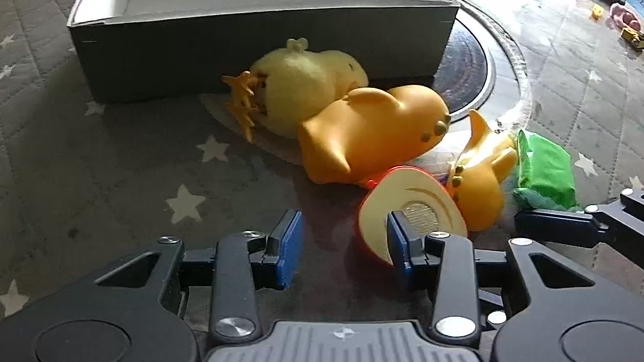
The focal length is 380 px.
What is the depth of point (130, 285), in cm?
7.5
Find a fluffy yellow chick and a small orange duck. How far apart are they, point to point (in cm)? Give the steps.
Fluffy yellow chick: pixel (302, 86), depth ≈ 21.4 cm
Small orange duck: pixel (483, 177), depth ≈ 19.9 cm
Difference in the image plane ≈ 11.3 cm
Depth difference = 21.4 - 19.9 = 1.5 cm
Distance = sqrt(difference in the image plane^2 + depth difference^2) = sqrt(11.3^2 + 1.5^2) = 11.4 cm
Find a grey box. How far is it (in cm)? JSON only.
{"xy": [262, 35], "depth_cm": 23.7}
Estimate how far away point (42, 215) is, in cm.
17.5
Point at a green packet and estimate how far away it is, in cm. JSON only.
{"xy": [544, 172], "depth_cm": 21.4}
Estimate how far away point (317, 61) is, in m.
0.224
